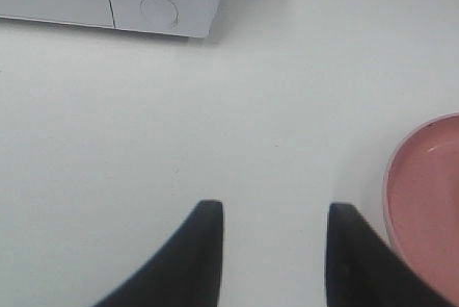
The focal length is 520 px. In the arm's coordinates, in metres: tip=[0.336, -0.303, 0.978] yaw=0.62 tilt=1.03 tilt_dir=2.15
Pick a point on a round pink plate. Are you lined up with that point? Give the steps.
Round pink plate: at (434, 205)
Going straight down, the gripper lands: below the picture
Gap right in the picture ≈ 0.134 m
Gap up in the picture ≈ 0.126 m
Picture right, in the arm's axes = (cos(yaw), sin(yaw)) = (cos(0.62), sin(0.62)) = (0.814, 0.581)
Picture up, in the arm's axes = (-sin(yaw), cos(yaw)) = (-0.581, 0.814)
Move = gap right × picture right + gap up × picture up = 0.134 × (0.814, 0.581) + 0.126 × (-0.581, 0.814) = (0.036, 0.180) m
Target = tip + move = (0.336, -0.303) + (0.036, 0.180) = (0.372, -0.123) m
Length of the move = √(0.036² + 0.180²) = 0.184 m
Lined up (within 0.02 m)? 0.184 ≥ 0.02, so no
